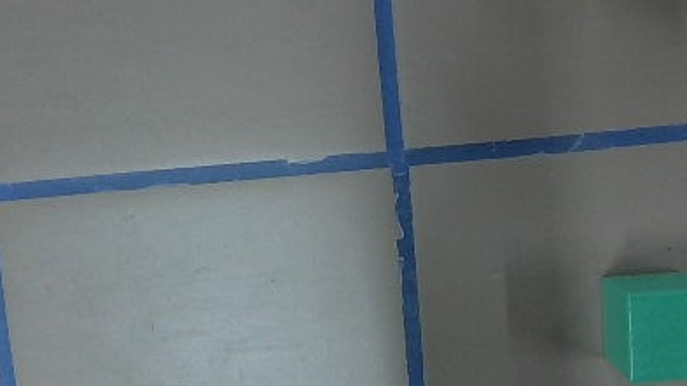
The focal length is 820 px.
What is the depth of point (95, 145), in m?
0.462
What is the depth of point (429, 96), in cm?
46.0
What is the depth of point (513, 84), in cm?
46.0
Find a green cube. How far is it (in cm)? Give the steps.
Pixel: (659, 315)
Edges: (658, 273), (663, 379)
Size in pixels = sqrt((663 - 658)**2 + (379 - 273)**2) = 106 px
True size ~ 6.0 cm
Depth = focal length * true size / size in pixels = 820 * 6.0 / 106 = 46.4 cm
